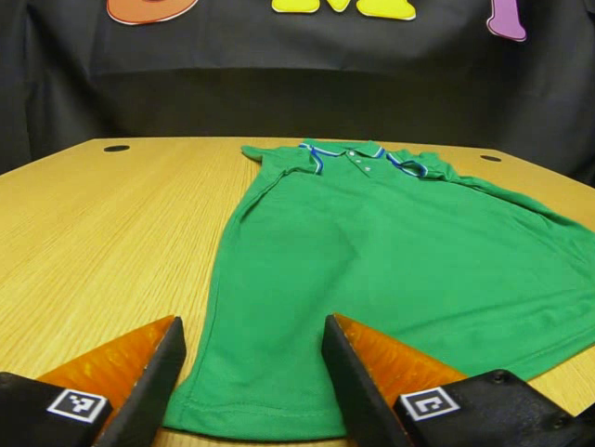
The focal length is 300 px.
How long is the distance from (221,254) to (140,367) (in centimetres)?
13.9

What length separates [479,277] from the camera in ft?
0.69

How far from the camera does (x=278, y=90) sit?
24.01 inches

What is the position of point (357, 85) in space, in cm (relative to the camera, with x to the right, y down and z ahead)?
(14.7, -35.3, 60.4)

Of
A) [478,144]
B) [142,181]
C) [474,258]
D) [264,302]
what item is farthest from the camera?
[478,144]

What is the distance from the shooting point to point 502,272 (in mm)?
213

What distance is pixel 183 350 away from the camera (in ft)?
0.44

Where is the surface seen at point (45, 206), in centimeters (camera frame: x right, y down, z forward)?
(-29.7, -1.5, 26.0)

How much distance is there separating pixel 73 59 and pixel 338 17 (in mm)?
694

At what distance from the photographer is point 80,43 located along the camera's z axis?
0.48m

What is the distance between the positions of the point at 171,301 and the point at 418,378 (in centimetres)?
15.3

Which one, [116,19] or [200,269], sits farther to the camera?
[116,19]

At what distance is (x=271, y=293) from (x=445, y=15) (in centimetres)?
79.4

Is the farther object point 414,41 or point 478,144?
point 478,144

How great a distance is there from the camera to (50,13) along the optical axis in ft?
1.31

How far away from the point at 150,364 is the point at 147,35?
0.78 m

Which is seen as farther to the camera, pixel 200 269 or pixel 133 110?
pixel 133 110

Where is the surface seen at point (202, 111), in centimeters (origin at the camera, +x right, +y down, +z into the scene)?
(-21.9, -29.6, 62.8)

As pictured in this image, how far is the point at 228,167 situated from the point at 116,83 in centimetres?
46.3

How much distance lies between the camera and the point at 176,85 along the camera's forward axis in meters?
0.59

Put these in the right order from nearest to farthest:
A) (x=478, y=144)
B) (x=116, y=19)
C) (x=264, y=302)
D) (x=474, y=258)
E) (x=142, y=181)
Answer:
(x=264, y=302) < (x=474, y=258) < (x=142, y=181) < (x=116, y=19) < (x=478, y=144)

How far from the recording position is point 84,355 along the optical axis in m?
0.09

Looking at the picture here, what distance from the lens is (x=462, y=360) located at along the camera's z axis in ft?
0.46
